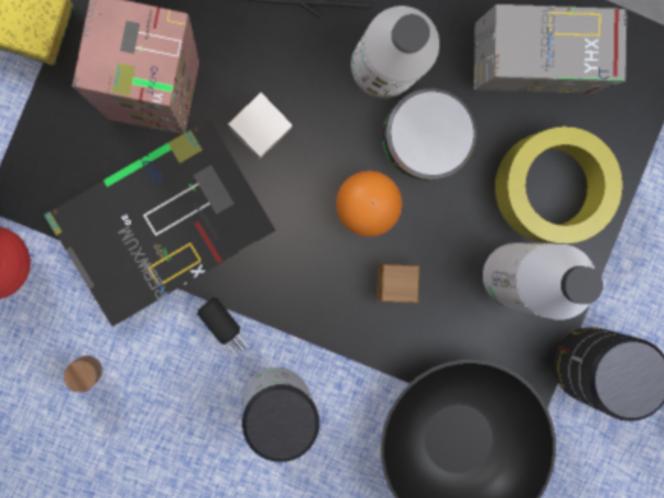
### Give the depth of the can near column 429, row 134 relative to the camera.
Roughly 94.5 cm

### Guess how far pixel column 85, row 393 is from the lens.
Roughly 95.6 cm

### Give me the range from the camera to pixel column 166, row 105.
Roughly 74.9 cm

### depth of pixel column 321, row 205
Roughly 97.2 cm

